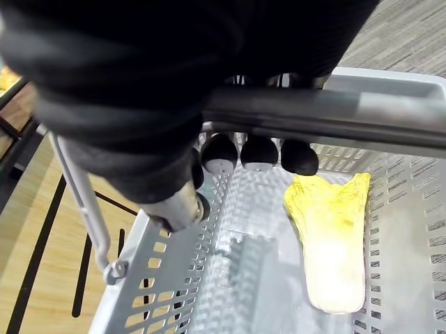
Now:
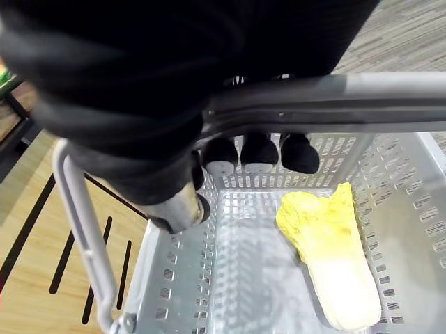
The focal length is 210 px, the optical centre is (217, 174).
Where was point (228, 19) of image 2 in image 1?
on the gripper
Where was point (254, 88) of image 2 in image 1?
moved
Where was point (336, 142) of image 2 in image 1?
hidden
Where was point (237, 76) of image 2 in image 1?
on the gripper
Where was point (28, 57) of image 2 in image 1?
on the gripper
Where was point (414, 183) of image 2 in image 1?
out of view
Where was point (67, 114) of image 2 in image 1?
on the gripper
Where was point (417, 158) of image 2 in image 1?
out of view
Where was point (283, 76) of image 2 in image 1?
on the gripper
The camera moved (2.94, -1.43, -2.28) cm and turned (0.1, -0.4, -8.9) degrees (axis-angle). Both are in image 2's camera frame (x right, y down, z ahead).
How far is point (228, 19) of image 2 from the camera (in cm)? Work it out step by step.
In image 1: it moves with the camera, so can't triangulate
Estimated depth ≈ 4.7 cm
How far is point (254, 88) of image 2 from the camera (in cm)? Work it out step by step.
In image 1: it moved, so can't triangulate
Estimated depth ≈ 7.9 cm
